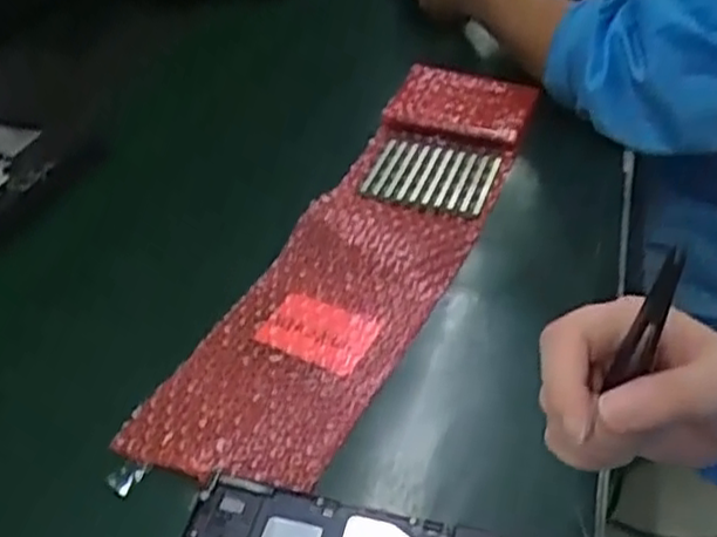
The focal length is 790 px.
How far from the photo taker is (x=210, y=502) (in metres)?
0.385

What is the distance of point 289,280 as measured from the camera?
0.555 m

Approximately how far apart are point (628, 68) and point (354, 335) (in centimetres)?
31.6

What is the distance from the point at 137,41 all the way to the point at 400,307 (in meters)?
0.775

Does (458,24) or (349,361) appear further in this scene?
(458,24)

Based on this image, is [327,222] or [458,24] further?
[458,24]

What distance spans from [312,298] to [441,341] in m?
0.090

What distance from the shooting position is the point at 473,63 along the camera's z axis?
0.948 m

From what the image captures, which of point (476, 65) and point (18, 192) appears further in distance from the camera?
point (476, 65)

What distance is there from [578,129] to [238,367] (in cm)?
38.1

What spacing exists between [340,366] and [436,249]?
129 mm

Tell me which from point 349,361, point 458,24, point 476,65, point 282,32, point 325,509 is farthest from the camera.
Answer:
point 282,32

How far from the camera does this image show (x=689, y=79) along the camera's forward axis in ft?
2.041

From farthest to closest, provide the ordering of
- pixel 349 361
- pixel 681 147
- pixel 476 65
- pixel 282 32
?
pixel 282 32, pixel 476 65, pixel 681 147, pixel 349 361

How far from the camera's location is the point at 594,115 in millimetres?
686

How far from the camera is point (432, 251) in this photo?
1.852 ft

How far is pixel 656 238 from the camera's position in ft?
2.668

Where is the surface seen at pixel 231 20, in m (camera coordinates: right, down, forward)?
(-0.172, -0.335, 1.076)

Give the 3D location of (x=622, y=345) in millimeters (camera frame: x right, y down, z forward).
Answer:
(93, 27, 280)

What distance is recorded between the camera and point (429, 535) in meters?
0.372

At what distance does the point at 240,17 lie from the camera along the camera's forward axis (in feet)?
3.513

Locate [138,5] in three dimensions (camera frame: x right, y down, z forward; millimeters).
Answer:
(-297, -355, 1072)

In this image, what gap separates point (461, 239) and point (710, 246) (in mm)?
371
